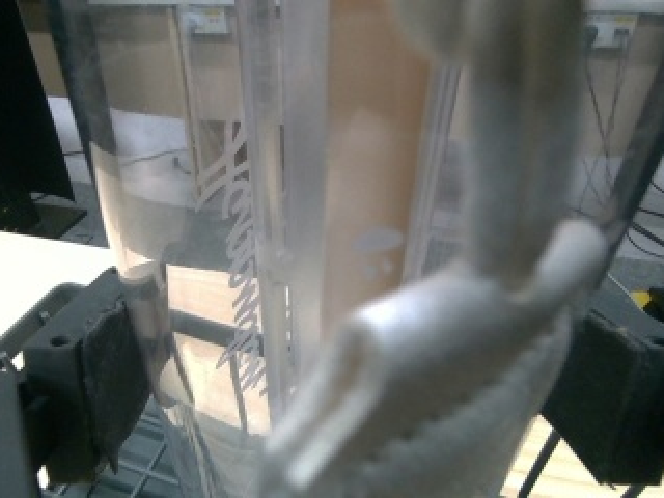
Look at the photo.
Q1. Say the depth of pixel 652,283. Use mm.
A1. 1368 millimeters

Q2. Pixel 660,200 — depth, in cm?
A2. 172.5 centimeters

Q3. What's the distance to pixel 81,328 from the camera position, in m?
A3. 0.066 meters

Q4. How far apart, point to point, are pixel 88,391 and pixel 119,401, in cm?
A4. 0.9 centimeters

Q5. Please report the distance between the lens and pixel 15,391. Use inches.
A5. 2.3 inches

